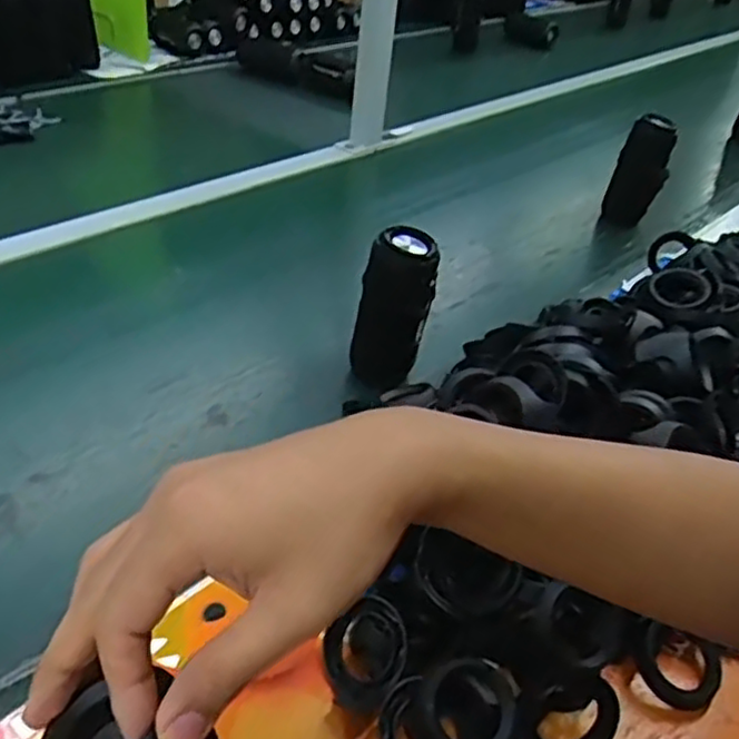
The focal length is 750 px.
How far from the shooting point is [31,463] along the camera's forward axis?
2.035 feet

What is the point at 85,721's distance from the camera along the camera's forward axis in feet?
0.97

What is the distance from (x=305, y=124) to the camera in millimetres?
1408

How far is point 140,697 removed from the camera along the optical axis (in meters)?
0.28

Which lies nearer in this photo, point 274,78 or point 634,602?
point 634,602

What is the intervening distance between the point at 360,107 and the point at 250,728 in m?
1.08

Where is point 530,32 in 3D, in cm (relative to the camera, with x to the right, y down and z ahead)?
(46.8, -98.3, 221.2)

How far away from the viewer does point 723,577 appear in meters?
0.35

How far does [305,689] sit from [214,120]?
1290mm

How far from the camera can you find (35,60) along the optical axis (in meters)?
1.42

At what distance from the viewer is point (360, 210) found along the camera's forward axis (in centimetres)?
130.0

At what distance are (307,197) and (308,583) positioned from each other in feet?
3.43

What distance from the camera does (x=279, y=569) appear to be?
0.28 meters

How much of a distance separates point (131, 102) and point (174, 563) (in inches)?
57.05

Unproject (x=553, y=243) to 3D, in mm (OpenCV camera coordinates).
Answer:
(253, -174, 1042)

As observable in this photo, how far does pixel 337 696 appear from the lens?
468mm

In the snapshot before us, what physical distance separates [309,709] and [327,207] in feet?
3.13

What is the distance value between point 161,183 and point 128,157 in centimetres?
8.6

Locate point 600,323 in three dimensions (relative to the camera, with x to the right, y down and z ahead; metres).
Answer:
(0.202, -0.040, 0.664)

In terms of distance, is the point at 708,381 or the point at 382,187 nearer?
the point at 708,381

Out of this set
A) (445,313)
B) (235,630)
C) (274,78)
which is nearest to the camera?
(235,630)

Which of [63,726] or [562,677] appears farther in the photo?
[562,677]

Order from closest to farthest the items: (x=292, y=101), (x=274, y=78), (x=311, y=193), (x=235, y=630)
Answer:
(x=235, y=630)
(x=311, y=193)
(x=292, y=101)
(x=274, y=78)
